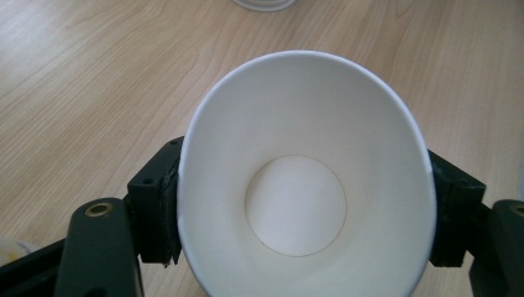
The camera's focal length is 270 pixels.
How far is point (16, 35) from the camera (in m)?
0.194
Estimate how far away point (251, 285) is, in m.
0.077
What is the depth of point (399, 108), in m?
0.071
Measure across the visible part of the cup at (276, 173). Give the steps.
Real size ≈ 6.6 cm
Edge pixels: (179, 173), (430, 173)
Size in pixels = 430 − 179 = 251 px
